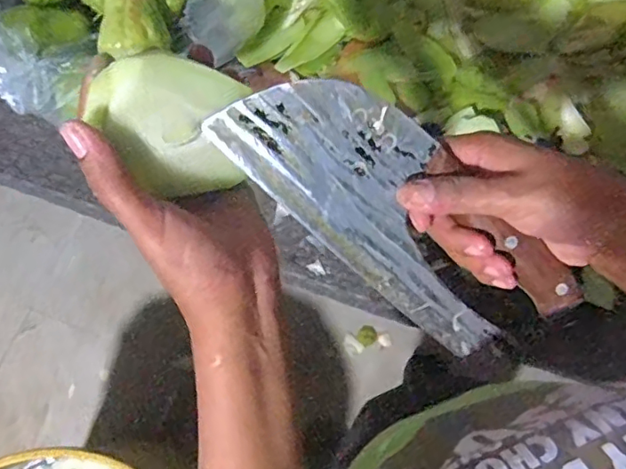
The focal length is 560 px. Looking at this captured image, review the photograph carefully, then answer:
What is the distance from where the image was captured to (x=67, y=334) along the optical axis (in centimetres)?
135.0

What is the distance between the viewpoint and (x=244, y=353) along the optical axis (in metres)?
0.295

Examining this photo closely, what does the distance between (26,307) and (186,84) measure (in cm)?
129.7

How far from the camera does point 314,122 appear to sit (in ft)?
1.007

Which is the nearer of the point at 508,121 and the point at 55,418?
the point at 508,121

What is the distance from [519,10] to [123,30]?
46.7 cm

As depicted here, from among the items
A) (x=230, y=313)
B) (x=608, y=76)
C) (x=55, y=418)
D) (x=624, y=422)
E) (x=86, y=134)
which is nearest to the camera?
(x=624, y=422)

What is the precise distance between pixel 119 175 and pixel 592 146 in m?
0.586

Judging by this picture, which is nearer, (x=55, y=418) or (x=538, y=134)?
(x=538, y=134)

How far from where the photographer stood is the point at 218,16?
0.688 m

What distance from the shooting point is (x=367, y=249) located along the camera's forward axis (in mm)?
325

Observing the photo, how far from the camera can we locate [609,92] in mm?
664

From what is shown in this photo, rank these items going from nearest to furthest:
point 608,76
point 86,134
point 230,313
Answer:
point 86,134 < point 230,313 < point 608,76

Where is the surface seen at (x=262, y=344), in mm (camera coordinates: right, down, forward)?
(-27, 59, 303)

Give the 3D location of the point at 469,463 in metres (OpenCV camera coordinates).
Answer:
(0.069, 0.102, 0.250)

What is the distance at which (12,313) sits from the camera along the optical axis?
1391 mm

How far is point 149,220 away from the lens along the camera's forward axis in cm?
27.7

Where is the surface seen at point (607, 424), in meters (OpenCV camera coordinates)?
(0.125, 0.081, 0.240)

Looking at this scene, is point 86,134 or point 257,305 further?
point 257,305

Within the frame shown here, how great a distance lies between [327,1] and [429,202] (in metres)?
0.466

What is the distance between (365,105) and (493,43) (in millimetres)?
444

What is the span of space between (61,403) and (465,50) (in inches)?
44.29

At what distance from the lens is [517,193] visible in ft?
0.951
